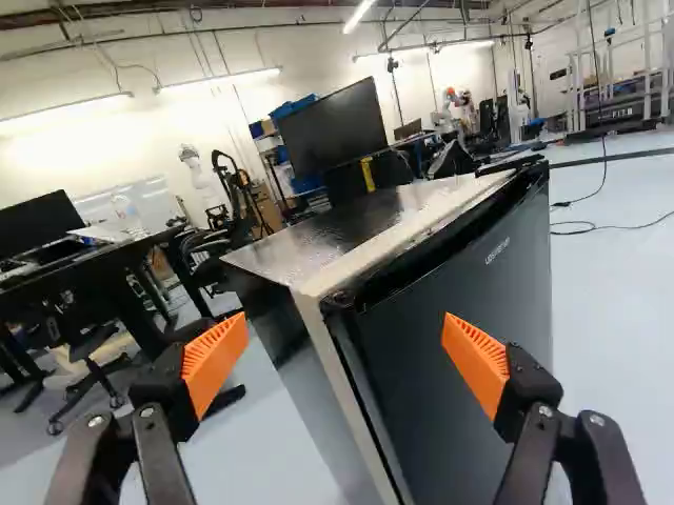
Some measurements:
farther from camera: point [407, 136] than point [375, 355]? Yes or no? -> yes
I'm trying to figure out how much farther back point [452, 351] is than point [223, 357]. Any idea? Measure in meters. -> Around 0.02 m deeper.
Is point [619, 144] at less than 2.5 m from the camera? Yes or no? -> no
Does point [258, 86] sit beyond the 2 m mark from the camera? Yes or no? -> yes
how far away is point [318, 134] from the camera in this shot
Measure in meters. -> Its depth is about 3.01 m.
